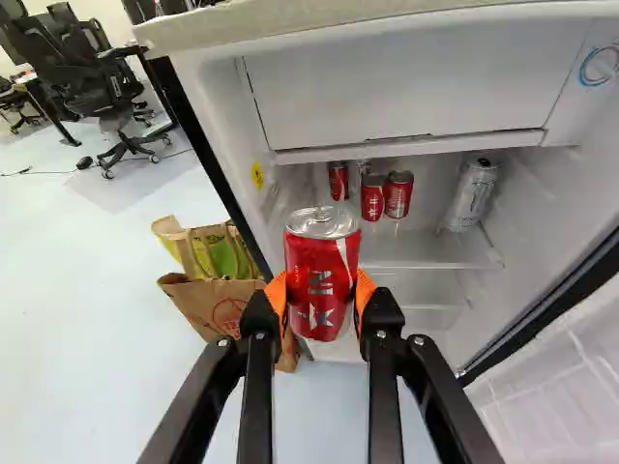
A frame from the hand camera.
Q1. depth from camera for the leaning silver can at (473, 193)
[cm]
A1. In this image, the depth of the leaning silver can at (473, 193) is roughly 43 cm.

Q2. Quick one: depth of the red can at (372, 202)? [cm]
A2. The red can at (372, 202) is at a depth of 52 cm.

Q3. Of the surface at (511, 310) and the surface at (222, 190), which sits deeper in the scene?
A3. Of the surface at (511, 310) and the surface at (222, 190), the more distant from the viewpoint is the surface at (511, 310).

Q4. Given the surface at (73, 331) and the surface at (254, 107), return the one closer to the camera.
A4. Weighing the surface at (73, 331) against the surface at (254, 107) for camera distance, the nearer is the surface at (254, 107).

Q5. Compared with the surface at (399, 85), is the surface at (73, 346) closer to the camera?
A5. no

Q6. Along the viewing direction, how far away is the surface at (141, 122)? [cm]
A6. Measured from the camera, the surface at (141, 122) is 271 cm away.

